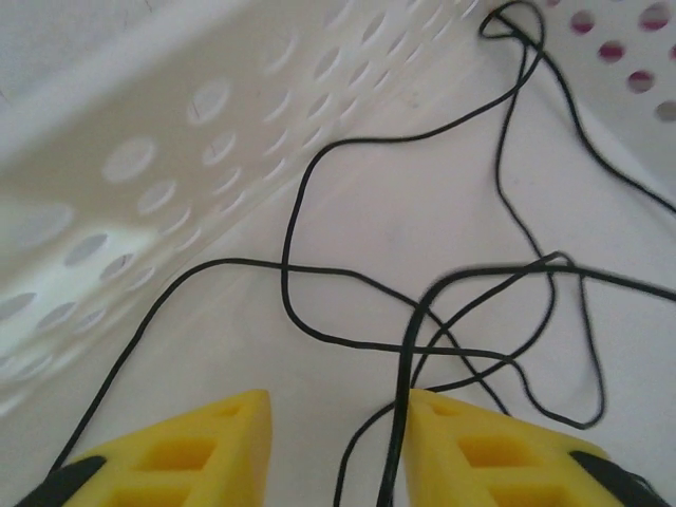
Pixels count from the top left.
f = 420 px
tool-frame up/down offset to the white perforated basket at (x=158, y=158) ... up 57mm
lateral gap to the white perforated basket at (x=158, y=158) ... left 29mm
the white perforated basket at (x=158, y=158) z-depth ... 66mm
